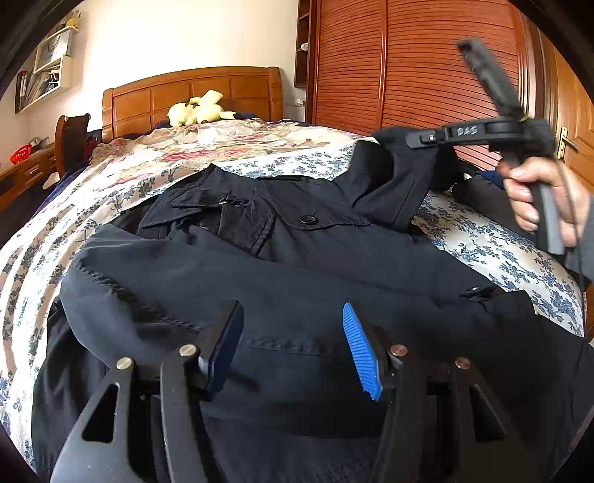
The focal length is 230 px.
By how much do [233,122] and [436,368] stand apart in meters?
1.531

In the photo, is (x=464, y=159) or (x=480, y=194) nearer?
(x=480, y=194)

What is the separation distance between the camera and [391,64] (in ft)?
2.404

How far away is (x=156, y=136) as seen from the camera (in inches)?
41.99

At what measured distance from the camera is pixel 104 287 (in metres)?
0.148

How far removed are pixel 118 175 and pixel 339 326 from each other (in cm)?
85.2

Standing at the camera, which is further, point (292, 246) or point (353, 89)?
point (353, 89)

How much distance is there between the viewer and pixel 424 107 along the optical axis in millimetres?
689

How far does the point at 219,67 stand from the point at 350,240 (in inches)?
71.97

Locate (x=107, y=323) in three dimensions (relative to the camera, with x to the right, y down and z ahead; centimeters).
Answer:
(-14.6, 5.9, 12.6)

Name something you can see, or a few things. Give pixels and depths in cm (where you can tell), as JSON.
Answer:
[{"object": "desk", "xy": [26, 174]}, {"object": "bed cover", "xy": [148, 163], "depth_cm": 69.8}, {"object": "slatted wooden wardrobe", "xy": [408, 55]}, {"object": "large dark navy jacket", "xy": [297, 260], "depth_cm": 24.0}, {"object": "chair", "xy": [70, 137]}, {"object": "yellow plush toy", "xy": [196, 110], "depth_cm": 122.9}]

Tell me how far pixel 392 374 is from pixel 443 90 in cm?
97.8

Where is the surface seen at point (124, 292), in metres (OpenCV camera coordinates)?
(-0.150, 0.040, 0.157)

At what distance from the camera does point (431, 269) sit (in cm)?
20.9

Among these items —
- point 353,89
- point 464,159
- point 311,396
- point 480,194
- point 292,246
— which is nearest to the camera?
point 311,396

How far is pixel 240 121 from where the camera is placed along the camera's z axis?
1.301m

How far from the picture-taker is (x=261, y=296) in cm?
19.1

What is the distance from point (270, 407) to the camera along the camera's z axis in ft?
0.342
